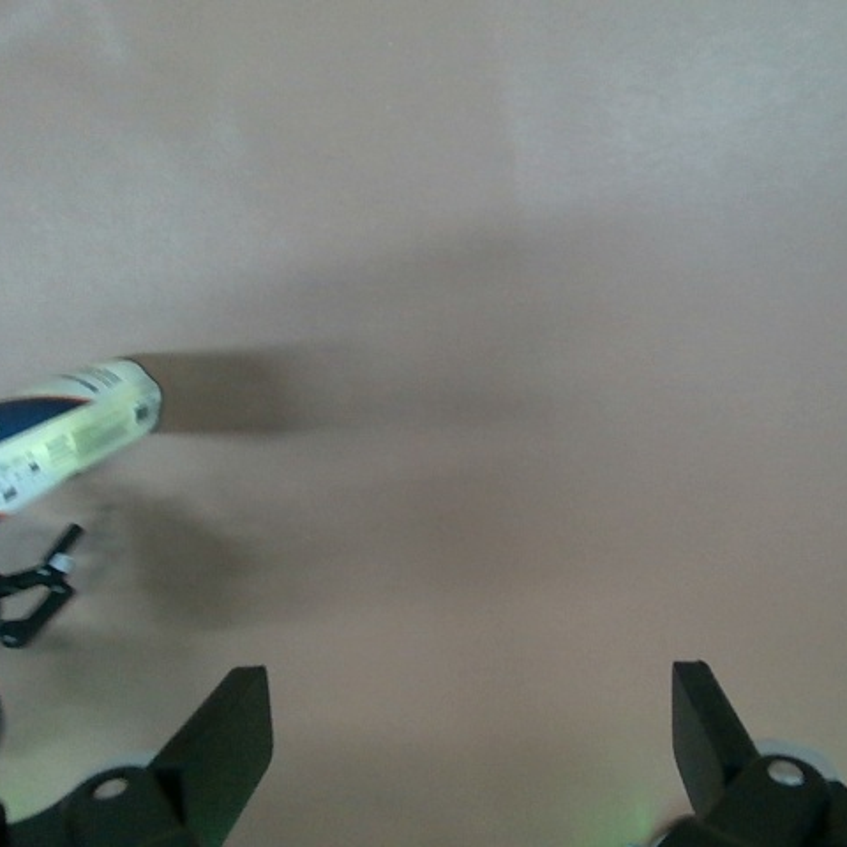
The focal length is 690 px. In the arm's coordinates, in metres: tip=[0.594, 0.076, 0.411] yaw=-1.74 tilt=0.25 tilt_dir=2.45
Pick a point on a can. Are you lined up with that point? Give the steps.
Can: pixel (16, 445)
Going straight down, the gripper lands at: (564, 334)
Error right in the image ≈ -0.349 m
Error up in the image ≈ -0.044 m
Image right, in the arm's axes = (cos(yaw), sin(yaw)) = (cos(-1.74), sin(-1.74)) = (-0.168, -0.986)
Image up, in the arm's axes = (-sin(yaw), cos(yaw)) = (0.986, -0.168)
Move = error right * image right + error up * image up = -0.349 * (-0.168, -0.986) + (-0.044) * (0.986, -0.168) = (0.015, 0.352) m
Target = tip + move = (0.594, 0.076) + (0.015, 0.352) = (0.609, 0.428) m
Distance to move = sqrt(0.015^2 + 0.352^2) = 0.352 m
Lined up (within 0.02 m)? 0.352 >= 0.02, so no
